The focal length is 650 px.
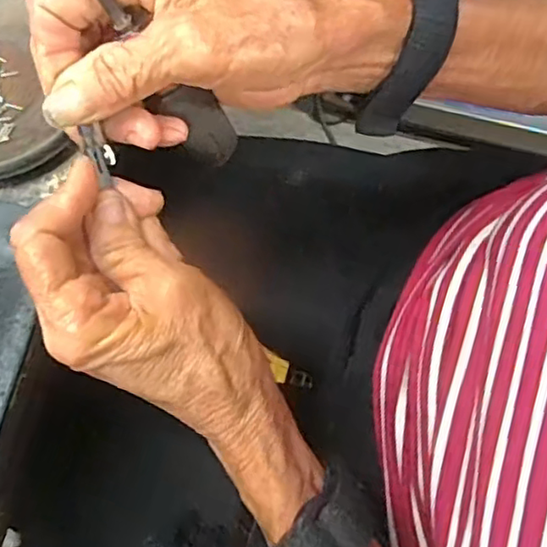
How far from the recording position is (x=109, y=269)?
238 millimetres

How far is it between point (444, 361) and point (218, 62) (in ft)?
0.59

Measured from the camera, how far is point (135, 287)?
0.23m

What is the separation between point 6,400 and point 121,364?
0.08 meters

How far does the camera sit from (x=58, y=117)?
21.6cm

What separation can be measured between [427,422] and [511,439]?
0.04 m

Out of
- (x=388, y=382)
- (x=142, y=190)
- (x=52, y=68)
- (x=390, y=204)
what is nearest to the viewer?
(x=52, y=68)

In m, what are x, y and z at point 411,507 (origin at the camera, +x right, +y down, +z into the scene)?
(0.060, 0.103, 0.307)

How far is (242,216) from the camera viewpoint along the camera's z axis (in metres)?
0.44

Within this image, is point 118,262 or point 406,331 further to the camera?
point 406,331

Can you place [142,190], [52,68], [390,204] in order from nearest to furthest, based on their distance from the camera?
[52,68]
[142,190]
[390,204]

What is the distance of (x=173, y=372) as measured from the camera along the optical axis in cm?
22.4

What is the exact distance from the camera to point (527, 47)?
287 millimetres

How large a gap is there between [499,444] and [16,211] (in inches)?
9.10

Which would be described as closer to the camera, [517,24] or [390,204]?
[517,24]

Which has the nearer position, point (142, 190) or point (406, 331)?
point (142, 190)

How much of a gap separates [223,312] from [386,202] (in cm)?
23.9

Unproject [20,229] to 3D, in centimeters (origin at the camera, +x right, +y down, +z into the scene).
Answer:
(-8.7, -1.5, 21.4)

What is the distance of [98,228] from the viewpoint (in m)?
0.24

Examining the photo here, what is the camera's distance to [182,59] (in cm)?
20.4

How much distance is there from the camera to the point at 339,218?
1.460 ft

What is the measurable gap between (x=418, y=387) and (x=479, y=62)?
147 mm

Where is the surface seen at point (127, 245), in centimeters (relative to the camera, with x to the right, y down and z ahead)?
(-5.5, -1.1, 23.8)
